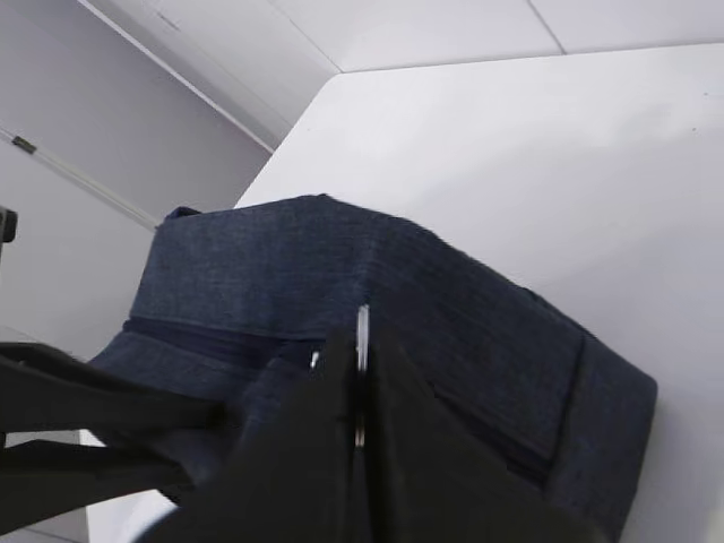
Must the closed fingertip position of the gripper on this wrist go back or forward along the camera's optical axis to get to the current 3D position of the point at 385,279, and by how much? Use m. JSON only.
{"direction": "forward", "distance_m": 0.046}

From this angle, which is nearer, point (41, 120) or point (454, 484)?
point (454, 484)

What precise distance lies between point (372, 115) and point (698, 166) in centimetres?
43.1

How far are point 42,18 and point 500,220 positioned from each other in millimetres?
1197

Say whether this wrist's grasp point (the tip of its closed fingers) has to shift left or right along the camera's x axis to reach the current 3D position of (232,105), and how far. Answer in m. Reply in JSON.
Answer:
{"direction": "left", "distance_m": 0.313}

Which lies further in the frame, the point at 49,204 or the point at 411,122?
the point at 49,204

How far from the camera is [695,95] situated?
0.344 meters

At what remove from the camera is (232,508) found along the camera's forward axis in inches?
2.42

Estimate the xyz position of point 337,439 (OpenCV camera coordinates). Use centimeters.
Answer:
(-0.4, 2.7, 7.9)

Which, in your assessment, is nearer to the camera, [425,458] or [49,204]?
[425,458]

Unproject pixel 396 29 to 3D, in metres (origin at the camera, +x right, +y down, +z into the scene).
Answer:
(0.034, -0.240, 0.604)

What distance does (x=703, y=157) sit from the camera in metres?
0.315

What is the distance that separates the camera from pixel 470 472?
7.0 cm

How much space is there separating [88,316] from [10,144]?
0.432 metres

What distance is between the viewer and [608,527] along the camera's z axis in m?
0.223

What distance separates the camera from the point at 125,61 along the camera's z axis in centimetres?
127.8

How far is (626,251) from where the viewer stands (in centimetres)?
31.4

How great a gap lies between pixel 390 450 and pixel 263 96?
1150mm

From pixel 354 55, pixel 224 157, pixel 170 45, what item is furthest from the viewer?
pixel 224 157

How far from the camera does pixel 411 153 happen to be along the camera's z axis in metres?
0.562

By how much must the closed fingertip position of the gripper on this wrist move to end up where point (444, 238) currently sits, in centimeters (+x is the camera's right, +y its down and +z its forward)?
(6.4, -3.6, 32.0)

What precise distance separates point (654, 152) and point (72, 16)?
126.6 centimetres

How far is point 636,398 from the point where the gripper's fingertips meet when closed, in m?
0.164

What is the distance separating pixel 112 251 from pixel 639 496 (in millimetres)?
1347

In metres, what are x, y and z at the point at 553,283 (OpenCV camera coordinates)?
(0.114, 0.019, 0.337)

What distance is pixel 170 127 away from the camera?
1.349 metres

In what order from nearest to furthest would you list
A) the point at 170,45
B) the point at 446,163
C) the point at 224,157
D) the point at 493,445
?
1. the point at 493,445
2. the point at 446,163
3. the point at 170,45
4. the point at 224,157
